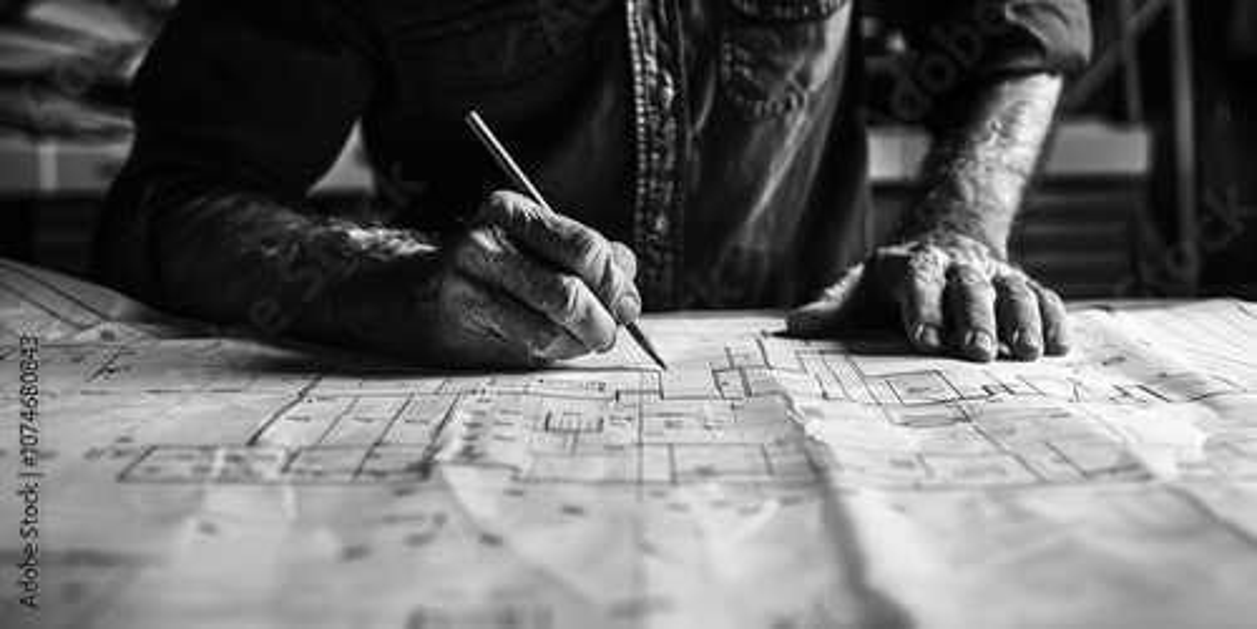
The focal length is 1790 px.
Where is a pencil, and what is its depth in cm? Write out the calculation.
Position in the image: (541, 202)
Edge pixels: (468, 114), (664, 368)
Apparent size = sqrt((664 - 468)^2 + (368 - 114)^2) = 321 px
True size: about 16.5 cm
Depth = focal length * true size / apparent size = 1790 * 16.5 / 321 = 92.0 cm
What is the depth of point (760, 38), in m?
1.12
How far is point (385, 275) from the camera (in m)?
0.94
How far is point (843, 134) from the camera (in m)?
1.22
